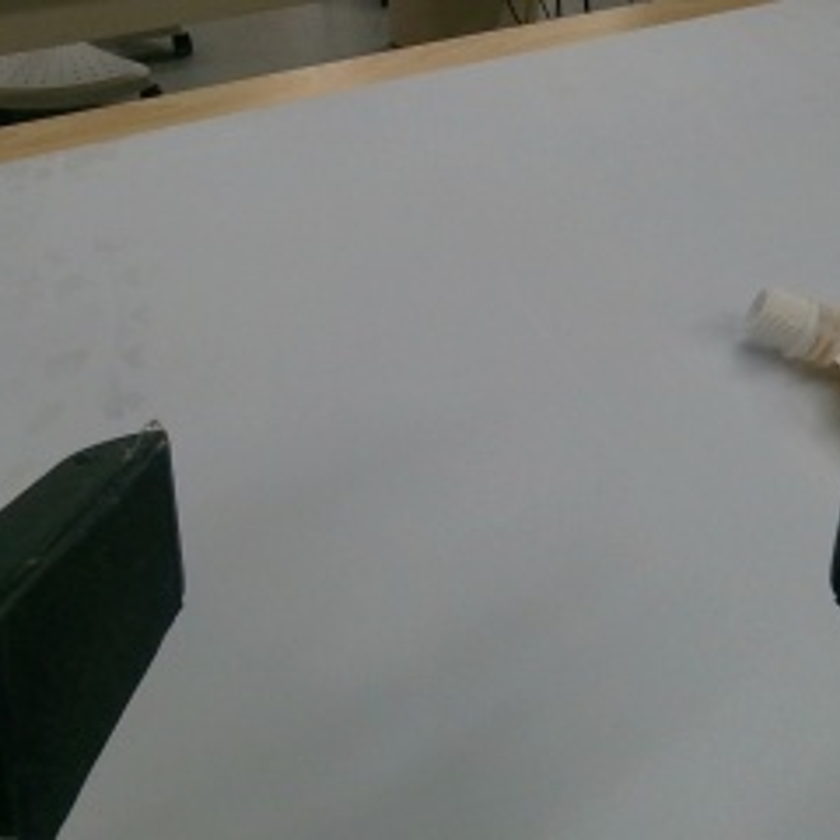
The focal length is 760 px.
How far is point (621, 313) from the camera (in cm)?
27.0
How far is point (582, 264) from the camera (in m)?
0.291
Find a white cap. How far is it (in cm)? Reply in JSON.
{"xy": [785, 323], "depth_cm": 24.1}
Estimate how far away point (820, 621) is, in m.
0.184
